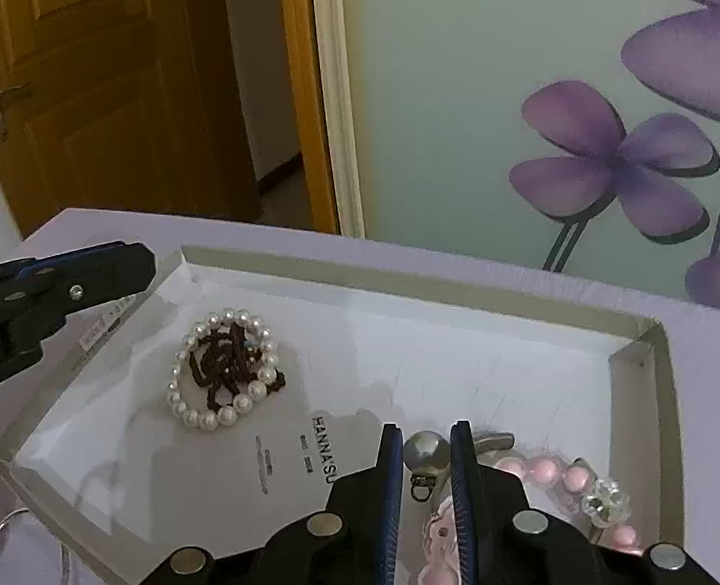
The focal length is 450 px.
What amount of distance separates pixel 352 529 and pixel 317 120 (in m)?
0.623

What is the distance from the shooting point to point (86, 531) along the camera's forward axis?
0.158 m

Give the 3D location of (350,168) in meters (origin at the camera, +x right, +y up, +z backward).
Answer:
(-0.018, 0.187, -0.662)

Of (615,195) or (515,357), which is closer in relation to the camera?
(515,357)

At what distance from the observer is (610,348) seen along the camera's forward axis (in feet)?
0.648

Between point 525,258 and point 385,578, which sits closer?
point 385,578

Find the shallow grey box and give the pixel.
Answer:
(660, 406)

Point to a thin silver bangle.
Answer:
[25,573]

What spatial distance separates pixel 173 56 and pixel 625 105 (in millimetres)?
1473

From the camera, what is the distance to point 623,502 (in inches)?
5.02

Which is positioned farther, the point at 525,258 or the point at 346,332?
the point at 525,258

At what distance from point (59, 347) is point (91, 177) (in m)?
1.184

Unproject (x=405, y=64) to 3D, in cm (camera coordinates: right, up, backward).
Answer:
(5.1, 30.3, -54.1)

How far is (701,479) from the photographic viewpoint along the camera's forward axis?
5.40 inches

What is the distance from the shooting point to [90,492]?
175 mm

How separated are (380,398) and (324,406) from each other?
0.086 ft

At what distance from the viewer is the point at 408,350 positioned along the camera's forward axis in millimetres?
222

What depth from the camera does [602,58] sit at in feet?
1.369

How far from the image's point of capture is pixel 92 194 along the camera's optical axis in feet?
3.962
